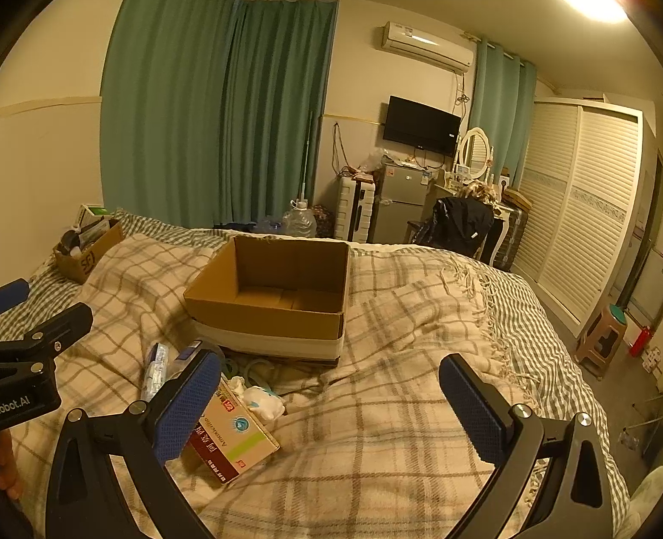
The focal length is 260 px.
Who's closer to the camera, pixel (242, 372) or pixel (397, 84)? pixel (242, 372)
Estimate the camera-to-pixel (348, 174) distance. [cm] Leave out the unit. 210
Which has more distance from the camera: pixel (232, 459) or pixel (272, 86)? pixel (272, 86)
